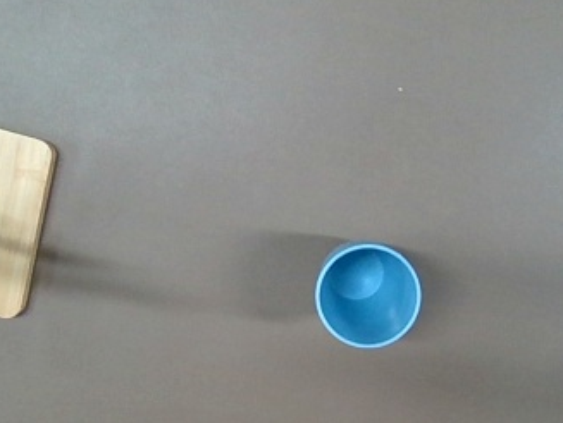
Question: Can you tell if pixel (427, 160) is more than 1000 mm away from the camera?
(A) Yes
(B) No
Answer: B

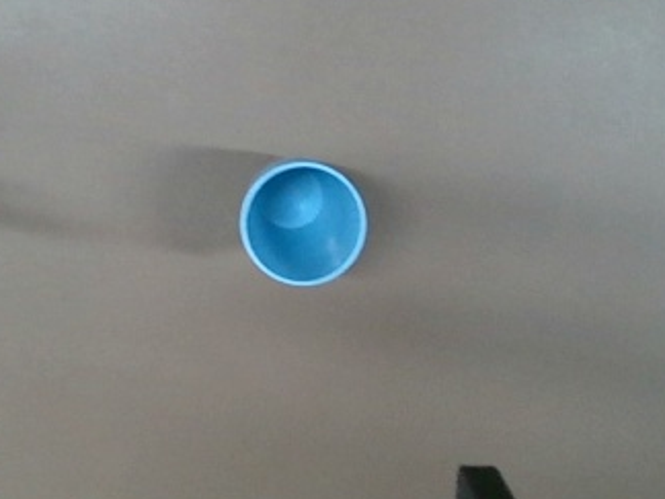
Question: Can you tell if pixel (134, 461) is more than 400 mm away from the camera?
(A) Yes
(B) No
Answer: A

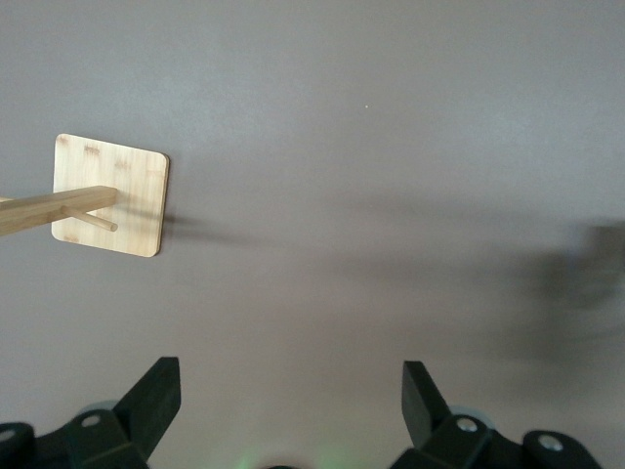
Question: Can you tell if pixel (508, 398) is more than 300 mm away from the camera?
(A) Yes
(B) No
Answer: A

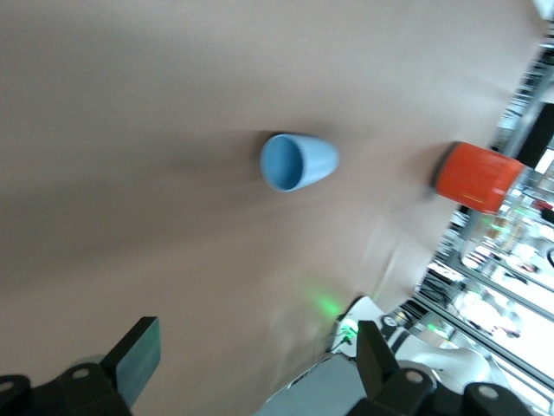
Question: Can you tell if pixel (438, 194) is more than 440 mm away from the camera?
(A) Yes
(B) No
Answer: A

